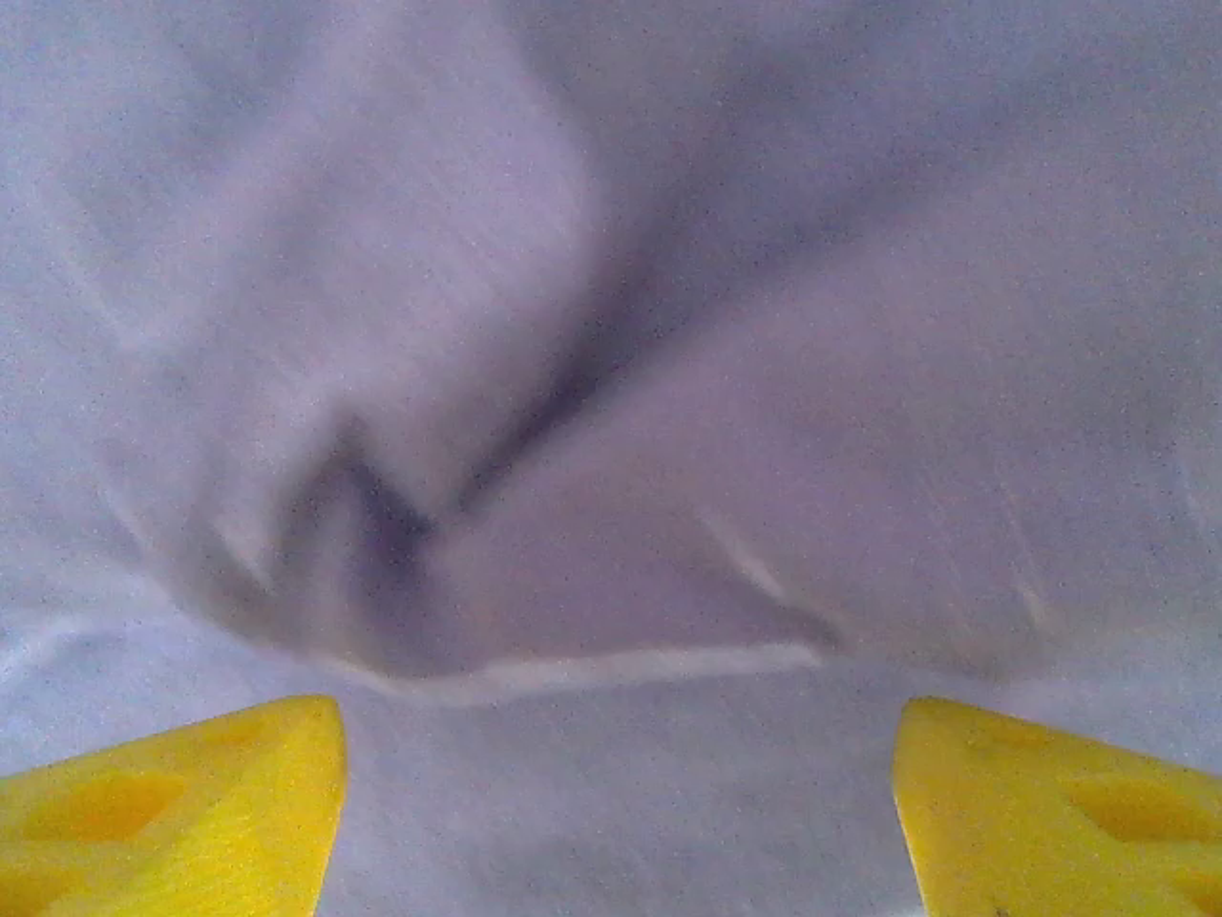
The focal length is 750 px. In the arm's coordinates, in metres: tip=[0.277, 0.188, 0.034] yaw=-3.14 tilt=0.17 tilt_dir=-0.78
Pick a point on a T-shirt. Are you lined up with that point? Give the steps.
T-shirt: at (631, 438)
Going straight down, the gripper lands at: (636, 649)
Error right in the picture ≈ -0.001 m
Error up in the picture ≈ 0.033 m
Picture right, in the arm's axes = (cos(yaw), sin(yaw)) = (cos(-3.14), sin(-3.14)) = (-1.000, -0.002)
Picture up, in the arm's axes = (-sin(yaw), cos(yaw)) = (0.002, -1.000)
Move = error right × picture right + error up × picture up = -0.001 × (-1.000, -0.002) + 0.033 × (0.002, -1.000) = (0.001, -0.033) m
Target = tip + move = (0.277, 0.188) + (0.001, -0.033) = (0.278, 0.155) m
Length of the move = √(0.001² + (-0.033)²) = 0.033 m
Lined up (within 0.02 m)? 0.033 ≥ 0.02, so no
